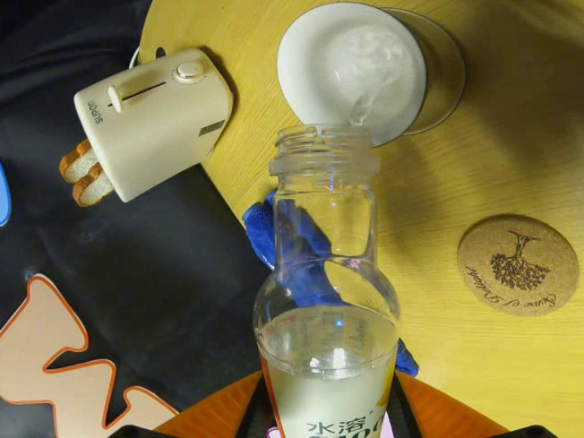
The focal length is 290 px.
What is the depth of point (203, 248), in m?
0.446
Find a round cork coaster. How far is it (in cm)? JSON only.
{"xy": [517, 258], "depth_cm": 16.1}
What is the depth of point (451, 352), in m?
0.284
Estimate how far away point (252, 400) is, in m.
0.103
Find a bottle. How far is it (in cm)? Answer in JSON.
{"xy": [326, 314], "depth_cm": 9.0}
